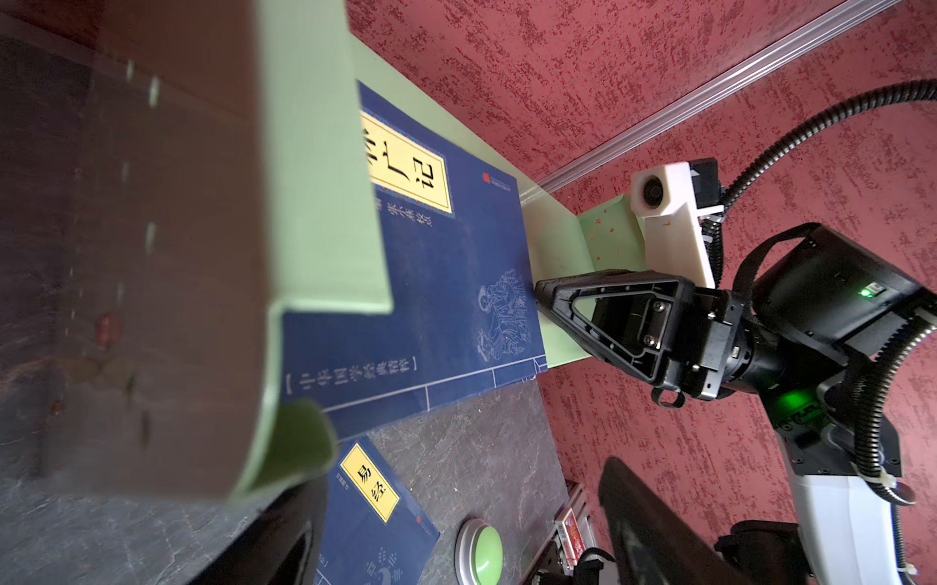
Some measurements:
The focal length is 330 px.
Whether the yellow title label at pixel (359,468) is to the gripper's right. Return JSON.

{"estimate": false}

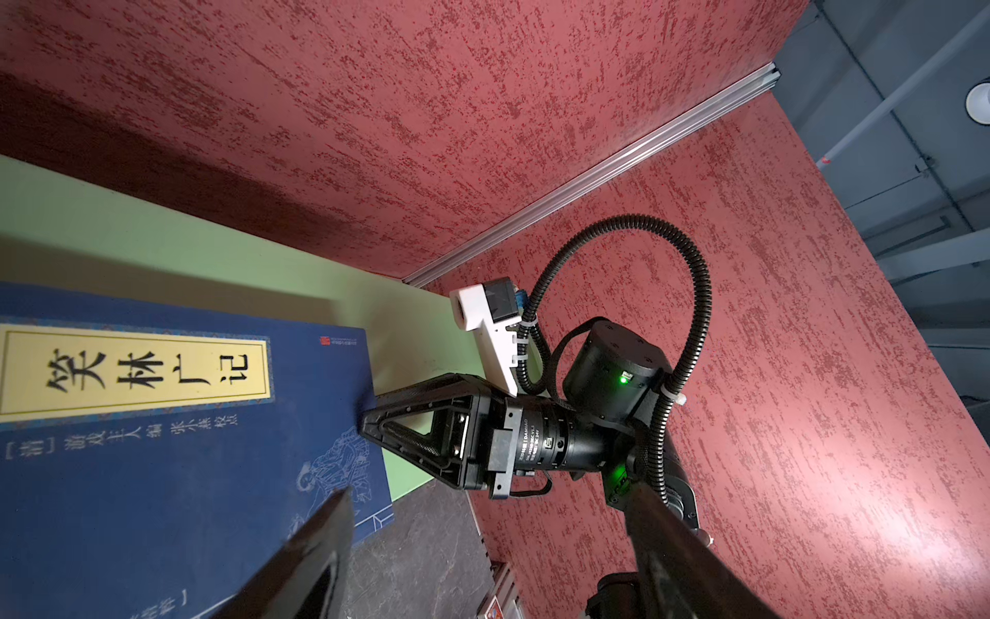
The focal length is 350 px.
Whether the blue book at pixel (180,439) is to the gripper's right. Return JSON.

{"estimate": false}

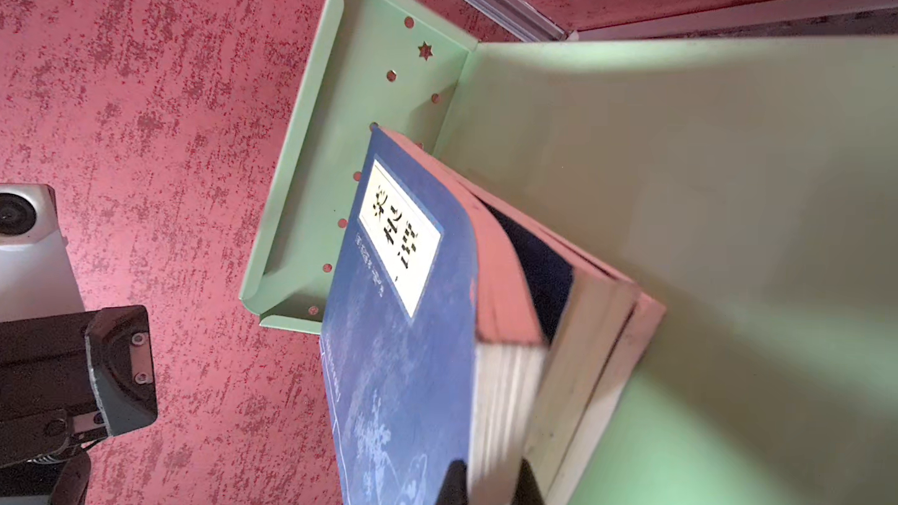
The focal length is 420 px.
Whether the label at pixel (404,235) is to the gripper's right. Return JSON.

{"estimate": false}

